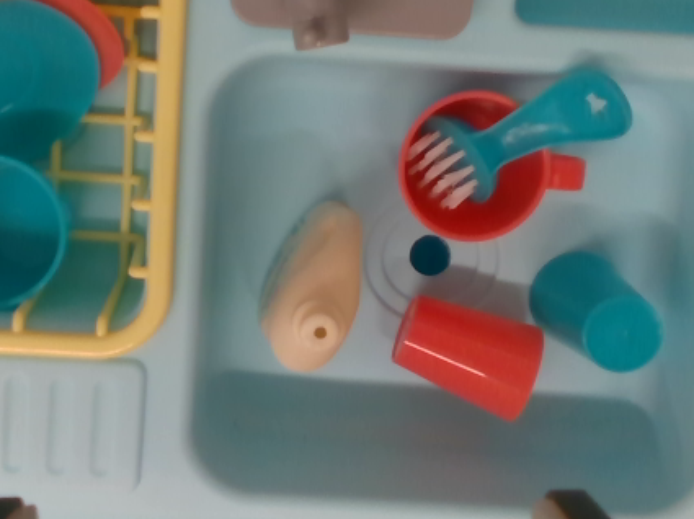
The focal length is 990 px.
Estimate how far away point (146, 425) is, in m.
0.374
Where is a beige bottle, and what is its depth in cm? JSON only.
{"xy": [314, 283], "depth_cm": 35.1}
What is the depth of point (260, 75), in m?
0.413
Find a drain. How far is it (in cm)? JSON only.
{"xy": [428, 255], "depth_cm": 43.5}
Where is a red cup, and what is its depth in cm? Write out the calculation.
Pixel: (471, 354)
Edge pixels: (399, 333), (535, 378)
Size in the image = √((535 − 399)² + (378 − 333)²) = 143 px
Real size ≈ 5.6 cm
Distance from the camera = focal length × real size ÷ size in the image = 990 × 5.6 ÷ 143 = 38.8 cm
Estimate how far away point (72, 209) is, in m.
0.418
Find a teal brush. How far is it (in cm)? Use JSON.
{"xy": [524, 129], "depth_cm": 37.6}
